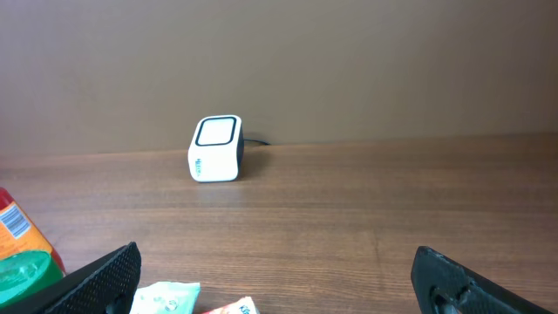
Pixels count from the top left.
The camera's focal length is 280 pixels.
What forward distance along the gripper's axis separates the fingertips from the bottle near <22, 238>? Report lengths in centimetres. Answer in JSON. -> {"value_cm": 14.9}
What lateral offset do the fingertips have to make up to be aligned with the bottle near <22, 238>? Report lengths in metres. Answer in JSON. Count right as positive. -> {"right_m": -0.257}
